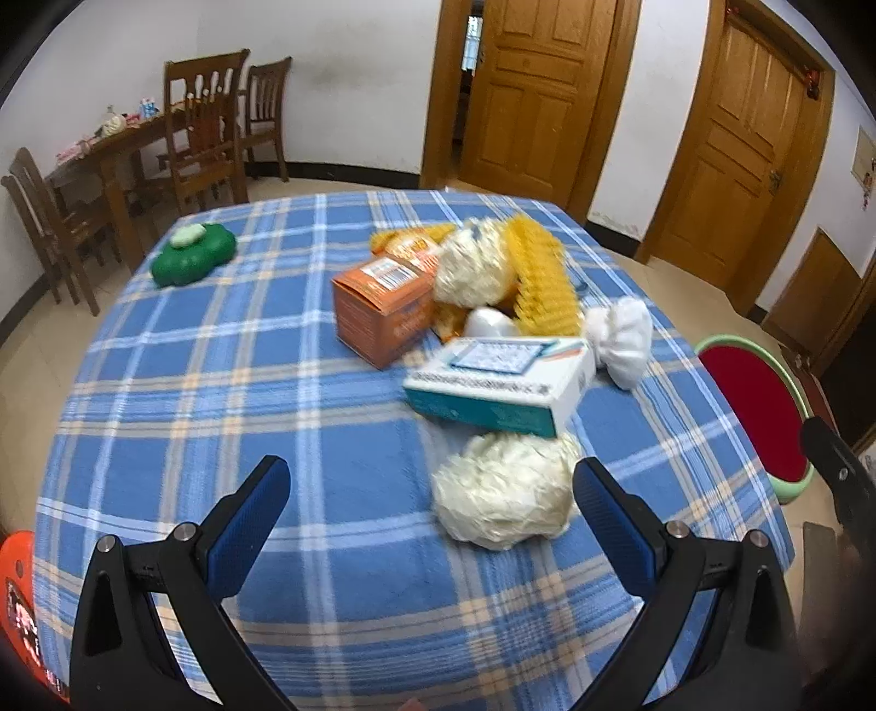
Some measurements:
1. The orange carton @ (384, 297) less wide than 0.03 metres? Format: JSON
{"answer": false}
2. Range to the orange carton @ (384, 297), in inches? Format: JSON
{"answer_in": 6.9}
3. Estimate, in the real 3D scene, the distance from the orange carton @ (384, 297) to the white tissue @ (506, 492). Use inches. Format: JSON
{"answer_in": 4.5}
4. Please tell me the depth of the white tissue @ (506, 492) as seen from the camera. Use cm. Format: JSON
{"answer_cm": 11.9}
